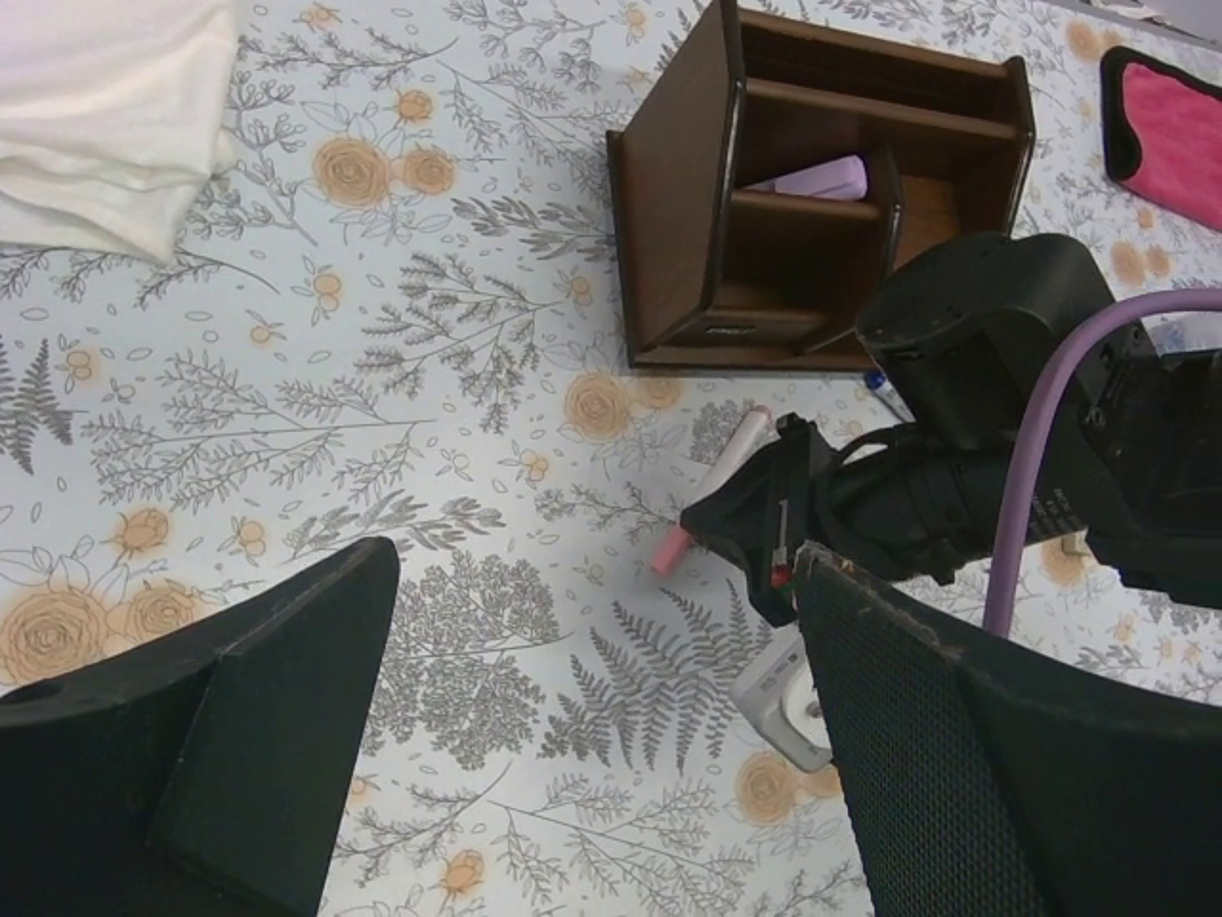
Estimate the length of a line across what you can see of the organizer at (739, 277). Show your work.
Physical size ≈ 22.2 cm
Edges: (612, 181), (1021, 191)
Size in the image = √((1021 - 612)² + (191 - 181)²) = 409 px
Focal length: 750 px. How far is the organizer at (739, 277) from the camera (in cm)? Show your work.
Depth = focal length × physical size / size in the image = 750 × 22.2 / 409 = 40.7 cm
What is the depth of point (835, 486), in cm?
32.7
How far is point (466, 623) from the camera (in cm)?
38.2
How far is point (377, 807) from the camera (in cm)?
35.4
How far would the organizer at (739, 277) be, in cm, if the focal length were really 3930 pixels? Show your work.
Depth = focal length × physical size / size in the image = 3930 × 22.2 / 409 = 213.3 cm
